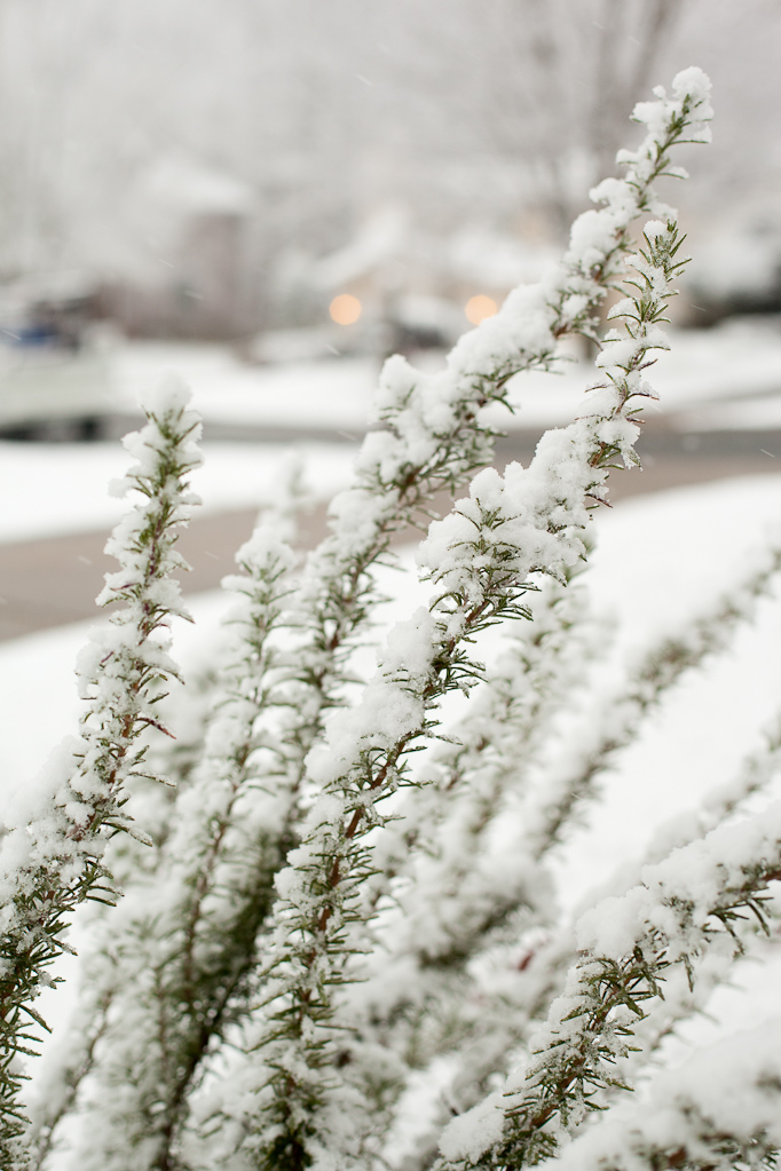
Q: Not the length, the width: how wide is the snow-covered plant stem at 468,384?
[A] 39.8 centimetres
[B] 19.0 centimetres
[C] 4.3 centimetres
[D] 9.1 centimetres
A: C
